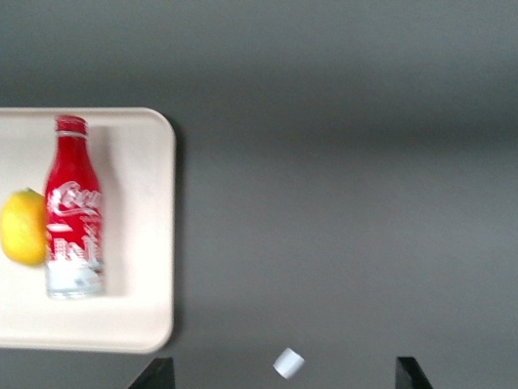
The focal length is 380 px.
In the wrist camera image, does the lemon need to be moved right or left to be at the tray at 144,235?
right

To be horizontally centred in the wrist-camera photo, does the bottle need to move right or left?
right

